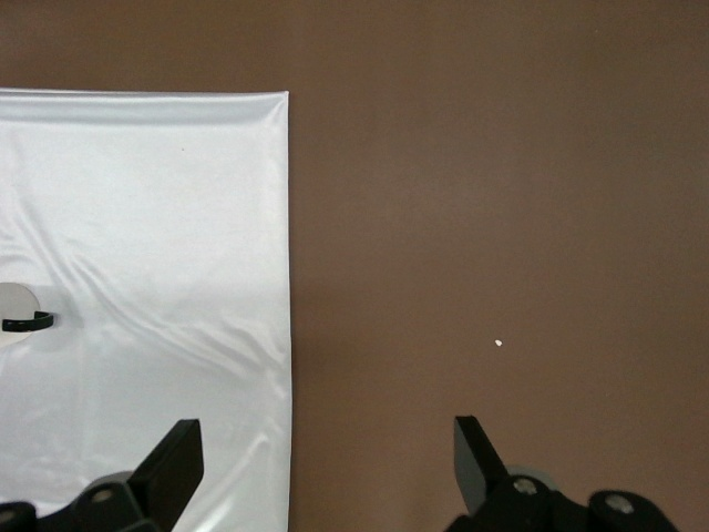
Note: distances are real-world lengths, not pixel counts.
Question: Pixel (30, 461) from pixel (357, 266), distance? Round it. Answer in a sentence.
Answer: Measured in 3D, the distance from pixel (30, 461) to pixel (357, 266) is 57 centimeters.

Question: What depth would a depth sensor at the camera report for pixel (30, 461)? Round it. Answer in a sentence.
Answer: In this image, the depth of pixel (30, 461) is roughly 63 centimeters.

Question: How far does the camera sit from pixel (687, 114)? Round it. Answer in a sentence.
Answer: The distance from the camera to pixel (687, 114) is 59 centimeters.

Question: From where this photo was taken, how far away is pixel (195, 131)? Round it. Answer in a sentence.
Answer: Pixel (195, 131) is at a depth of 59 centimeters.

